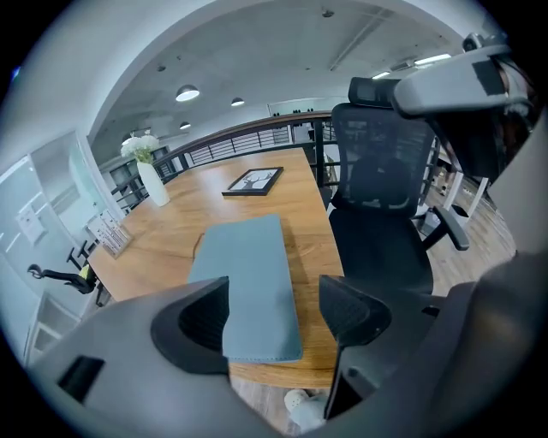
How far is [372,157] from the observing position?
1.685 ft

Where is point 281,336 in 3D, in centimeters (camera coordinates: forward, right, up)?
(10.2, 0.7, -12.0)

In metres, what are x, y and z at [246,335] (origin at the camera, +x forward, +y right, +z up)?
(0.102, -0.029, -0.121)

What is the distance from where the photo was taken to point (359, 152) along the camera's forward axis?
1.758ft

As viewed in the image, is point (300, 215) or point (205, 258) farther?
point (300, 215)

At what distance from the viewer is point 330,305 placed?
6.8 centimetres

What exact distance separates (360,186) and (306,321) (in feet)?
2.321

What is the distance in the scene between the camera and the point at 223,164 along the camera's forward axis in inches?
31.44

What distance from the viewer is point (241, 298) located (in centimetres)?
13.8

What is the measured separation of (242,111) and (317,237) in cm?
678.6

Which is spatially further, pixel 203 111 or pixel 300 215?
pixel 203 111

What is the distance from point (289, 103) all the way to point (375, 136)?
6468 mm

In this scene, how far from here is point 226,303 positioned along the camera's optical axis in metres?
0.078

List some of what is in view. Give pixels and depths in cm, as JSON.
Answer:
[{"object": "closed grey-blue notebook", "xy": [249, 278], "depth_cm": 16.0}, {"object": "wooden table", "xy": [180, 230], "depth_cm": 29.2}]

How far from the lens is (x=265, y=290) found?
143 mm

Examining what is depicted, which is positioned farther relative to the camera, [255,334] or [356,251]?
[356,251]

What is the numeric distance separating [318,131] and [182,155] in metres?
1.263

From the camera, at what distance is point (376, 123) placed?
43.0 centimetres
